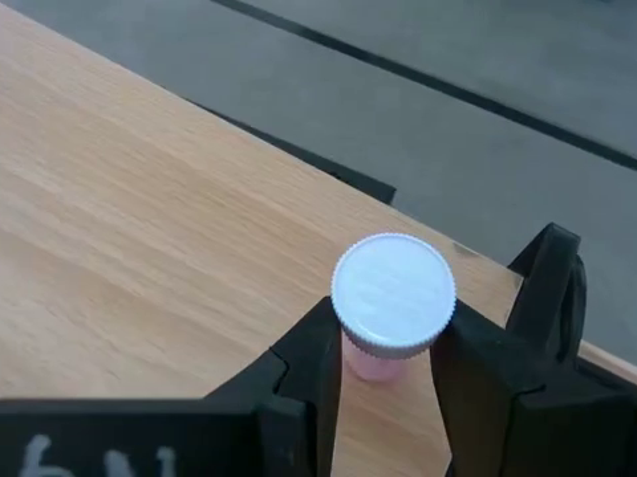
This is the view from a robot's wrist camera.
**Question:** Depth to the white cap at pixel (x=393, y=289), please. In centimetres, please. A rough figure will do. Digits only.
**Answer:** 9

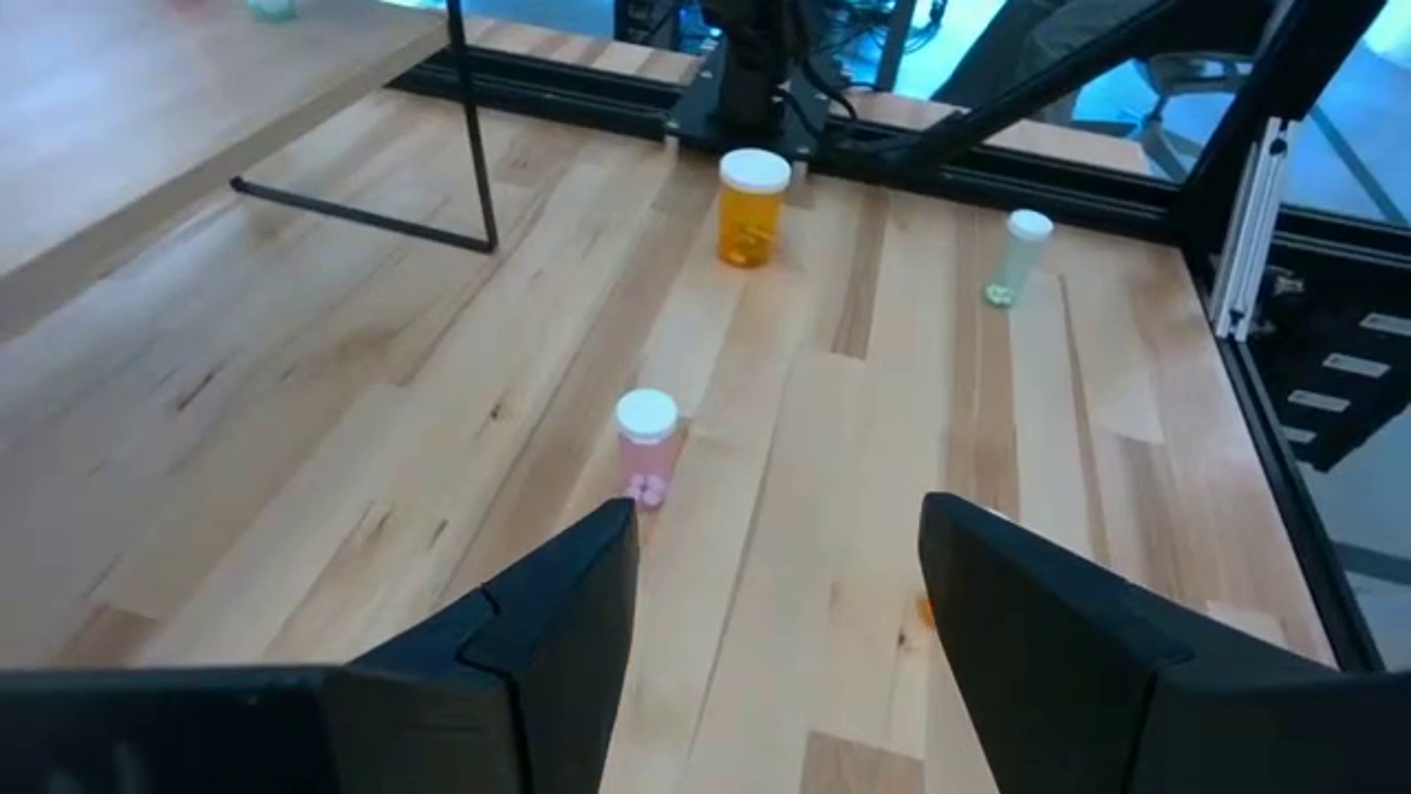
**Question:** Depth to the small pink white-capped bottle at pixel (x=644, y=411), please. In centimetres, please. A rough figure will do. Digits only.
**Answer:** 31

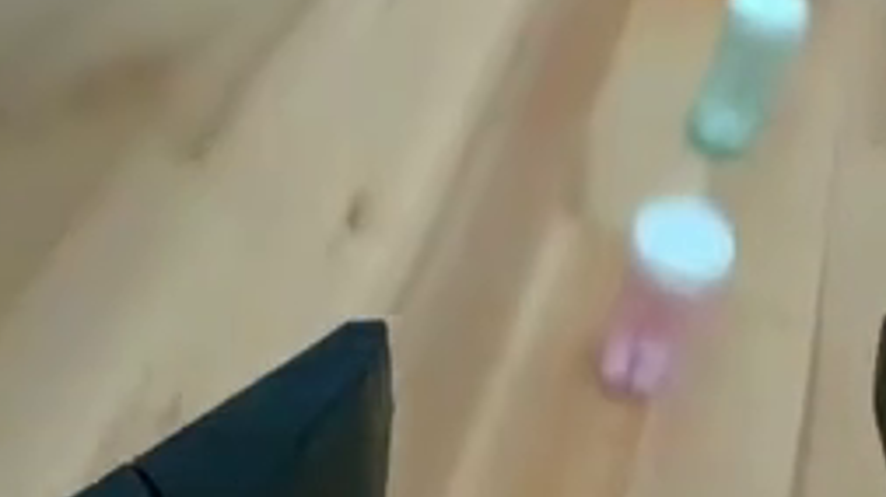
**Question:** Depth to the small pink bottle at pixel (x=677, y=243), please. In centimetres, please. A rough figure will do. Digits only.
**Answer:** 29

